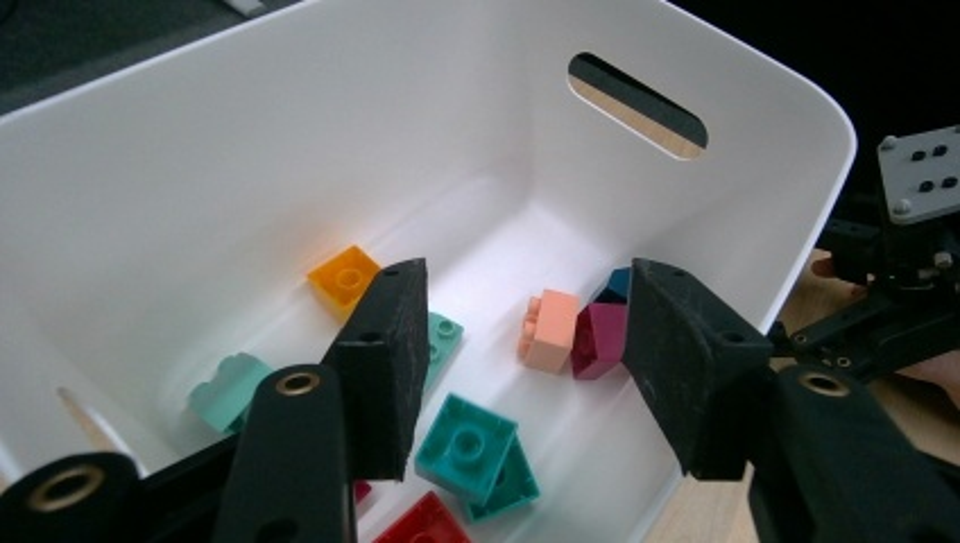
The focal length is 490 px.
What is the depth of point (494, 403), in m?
0.25
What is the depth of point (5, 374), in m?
0.11
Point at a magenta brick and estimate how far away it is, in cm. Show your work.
Location: (601, 320)
Edges: (594, 378), (602, 304)
Size in pixels = sqrt((602 - 594)^2 + (378 - 304)^2) = 74 px
Actual size: about 3.9 cm
Depth = focal length * actual size / size in pixels = 490 * 3.9 / 74 = 25.8 cm
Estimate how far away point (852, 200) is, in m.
0.28
